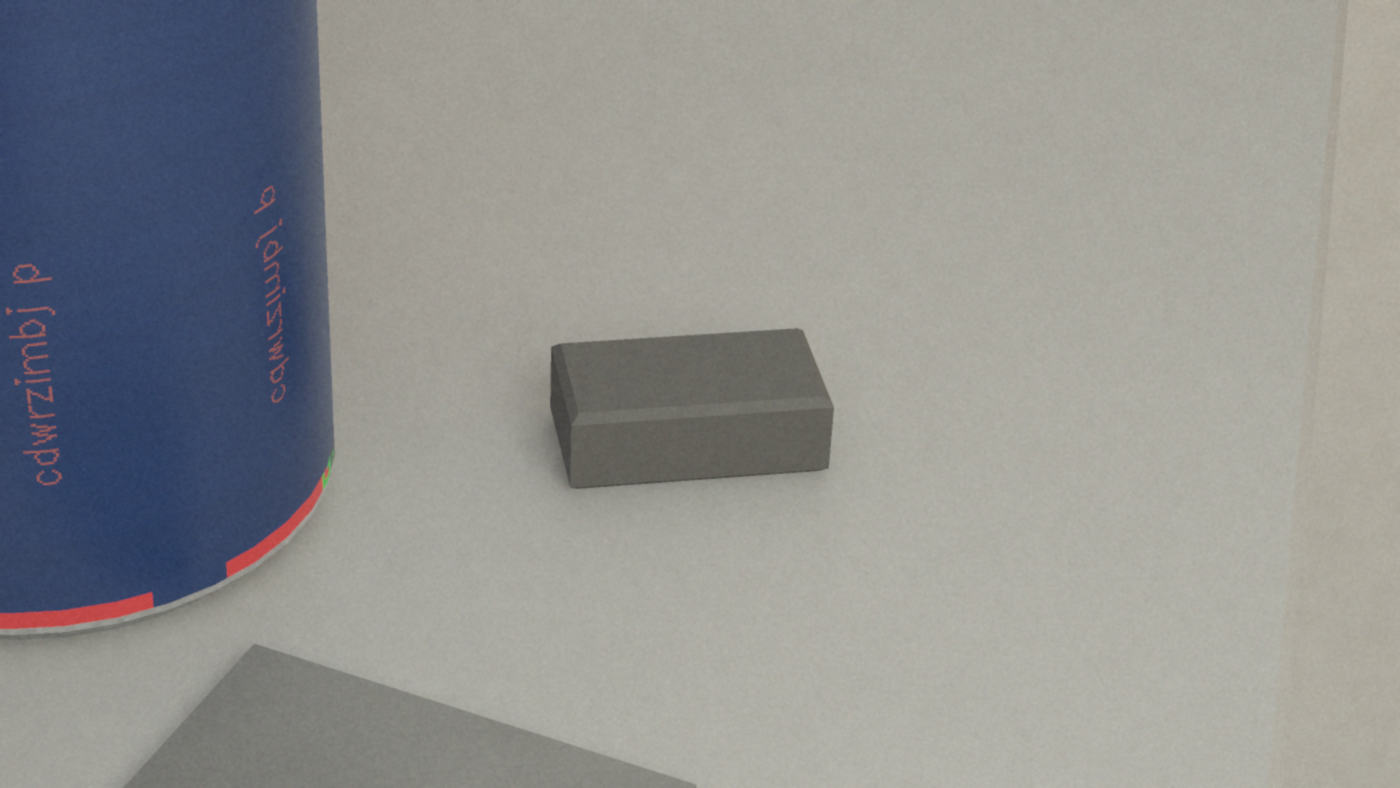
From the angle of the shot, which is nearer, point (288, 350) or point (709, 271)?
point (288, 350)

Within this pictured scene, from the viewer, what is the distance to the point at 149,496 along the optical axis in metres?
0.321

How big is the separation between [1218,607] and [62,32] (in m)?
0.163

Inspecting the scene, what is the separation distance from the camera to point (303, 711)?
319 mm

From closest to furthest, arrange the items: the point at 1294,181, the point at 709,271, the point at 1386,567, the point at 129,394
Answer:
the point at 129,394
the point at 709,271
the point at 1294,181
the point at 1386,567

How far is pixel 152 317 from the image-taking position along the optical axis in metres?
0.308

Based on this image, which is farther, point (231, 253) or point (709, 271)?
point (709, 271)

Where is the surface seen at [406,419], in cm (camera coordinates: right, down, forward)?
(-4.1, 0.4, 37.5)

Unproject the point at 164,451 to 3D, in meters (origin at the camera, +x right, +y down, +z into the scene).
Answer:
(-0.064, 0.007, 0.319)

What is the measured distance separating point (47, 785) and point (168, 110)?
80mm

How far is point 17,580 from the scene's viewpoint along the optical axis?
1.054ft

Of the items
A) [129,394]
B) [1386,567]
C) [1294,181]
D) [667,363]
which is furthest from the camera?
[1386,567]

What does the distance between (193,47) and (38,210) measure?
0.025m

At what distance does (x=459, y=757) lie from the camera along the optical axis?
31.4 cm

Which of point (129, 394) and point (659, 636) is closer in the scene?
point (129, 394)

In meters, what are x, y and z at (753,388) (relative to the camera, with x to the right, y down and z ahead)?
(0.007, -0.001, 0.363)

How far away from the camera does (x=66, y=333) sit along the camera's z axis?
0.997 ft

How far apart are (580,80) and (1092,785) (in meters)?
0.189

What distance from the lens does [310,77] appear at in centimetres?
32.0

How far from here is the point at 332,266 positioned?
1.338 feet

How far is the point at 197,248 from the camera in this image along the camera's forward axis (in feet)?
1.009

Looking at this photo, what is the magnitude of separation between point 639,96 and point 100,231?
17.3cm
